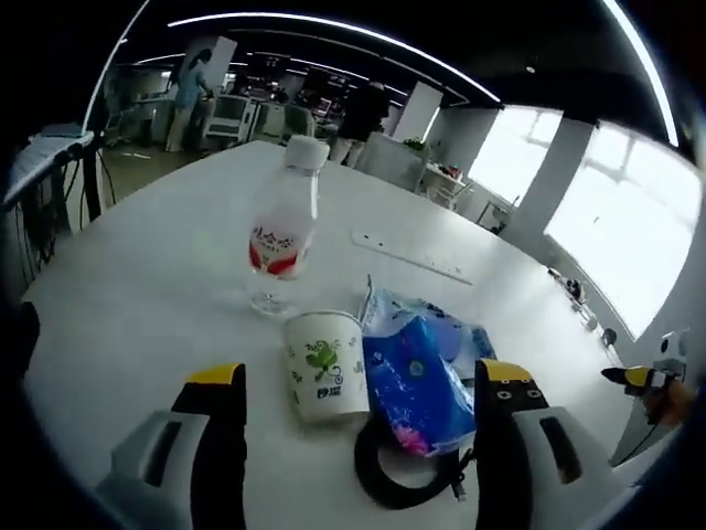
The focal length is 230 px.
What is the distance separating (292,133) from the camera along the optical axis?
232.9 centimetres

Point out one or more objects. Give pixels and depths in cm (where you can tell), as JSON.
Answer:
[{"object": "clear water bottle", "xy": [282, 225]}, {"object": "white strip", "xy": [410, 255], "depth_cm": 47.4}, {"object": "black coiled strap", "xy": [400, 478]}, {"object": "blue tissue pack", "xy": [420, 381], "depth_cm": 19.2}, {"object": "white paper cup", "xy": [324, 366], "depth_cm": 15.2}]

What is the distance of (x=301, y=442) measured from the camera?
0.14 metres

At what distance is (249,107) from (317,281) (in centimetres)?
285.7

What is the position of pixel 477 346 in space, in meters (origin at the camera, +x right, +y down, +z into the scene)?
(0.174, 0.124, 0.298)

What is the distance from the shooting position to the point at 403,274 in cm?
40.5

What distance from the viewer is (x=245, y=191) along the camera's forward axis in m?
0.43

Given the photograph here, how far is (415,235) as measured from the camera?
57.7 centimetres

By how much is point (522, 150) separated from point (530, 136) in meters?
0.30

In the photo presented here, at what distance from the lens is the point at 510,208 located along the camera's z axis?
2.75 meters

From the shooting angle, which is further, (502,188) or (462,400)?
(502,188)

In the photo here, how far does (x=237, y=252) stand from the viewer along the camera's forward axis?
0.29m

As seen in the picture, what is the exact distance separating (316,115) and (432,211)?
8.597 ft

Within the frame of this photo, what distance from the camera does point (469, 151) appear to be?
13.073 ft

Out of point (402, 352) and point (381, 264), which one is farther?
point (381, 264)

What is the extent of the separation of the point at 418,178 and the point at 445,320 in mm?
1376

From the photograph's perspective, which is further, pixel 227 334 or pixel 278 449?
pixel 227 334

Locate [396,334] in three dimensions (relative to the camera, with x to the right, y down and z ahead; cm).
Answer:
(3.7, 7.3, 22.8)
